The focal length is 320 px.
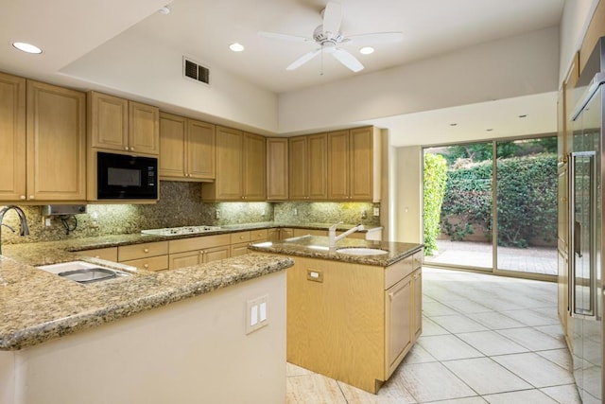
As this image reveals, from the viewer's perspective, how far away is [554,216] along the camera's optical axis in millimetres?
4926

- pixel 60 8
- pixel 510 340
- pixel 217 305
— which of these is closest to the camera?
pixel 217 305

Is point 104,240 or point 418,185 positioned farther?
point 418,185

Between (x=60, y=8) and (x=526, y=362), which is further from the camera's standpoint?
(x=526, y=362)

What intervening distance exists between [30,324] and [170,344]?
0.37m

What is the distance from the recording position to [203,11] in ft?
9.18

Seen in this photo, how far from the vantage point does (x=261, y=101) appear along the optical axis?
4715 millimetres

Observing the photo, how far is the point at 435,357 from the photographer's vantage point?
2650mm

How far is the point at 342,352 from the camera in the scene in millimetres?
2289

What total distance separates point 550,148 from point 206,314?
5.98 meters

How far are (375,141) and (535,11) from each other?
7.13ft

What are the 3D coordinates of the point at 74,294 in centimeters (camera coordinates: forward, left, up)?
(90, 65, -26)

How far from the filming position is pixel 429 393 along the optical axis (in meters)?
2.17

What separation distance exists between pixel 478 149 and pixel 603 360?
4.84 metres

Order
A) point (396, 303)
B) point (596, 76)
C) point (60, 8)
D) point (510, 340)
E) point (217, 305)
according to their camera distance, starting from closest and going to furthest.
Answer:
point (217, 305), point (596, 76), point (60, 8), point (396, 303), point (510, 340)

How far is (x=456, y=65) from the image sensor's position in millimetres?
3541

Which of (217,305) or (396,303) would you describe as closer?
(217,305)

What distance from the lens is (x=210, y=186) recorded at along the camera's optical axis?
448 centimetres

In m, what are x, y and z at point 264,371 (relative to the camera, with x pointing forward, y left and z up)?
(1.29, 0.16, -0.69)

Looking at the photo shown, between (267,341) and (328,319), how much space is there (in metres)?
1.13

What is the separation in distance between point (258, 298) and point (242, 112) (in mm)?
3588

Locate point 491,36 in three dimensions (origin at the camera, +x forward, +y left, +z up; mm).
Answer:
(3242, -1932, 1695)

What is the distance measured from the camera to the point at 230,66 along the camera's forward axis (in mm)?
3994
